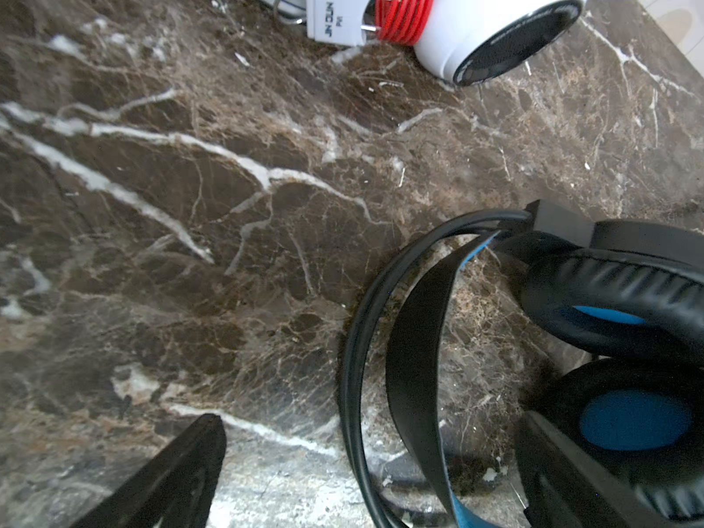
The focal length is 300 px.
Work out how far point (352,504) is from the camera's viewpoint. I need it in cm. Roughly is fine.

Approximately 15cm

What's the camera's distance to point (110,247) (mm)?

Approximately 128mm

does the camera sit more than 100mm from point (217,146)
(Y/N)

Y

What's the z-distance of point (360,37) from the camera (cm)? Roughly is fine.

Approximately 16cm

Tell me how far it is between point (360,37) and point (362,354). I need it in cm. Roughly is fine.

Approximately 16cm

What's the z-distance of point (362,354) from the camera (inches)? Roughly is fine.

Approximately 6in

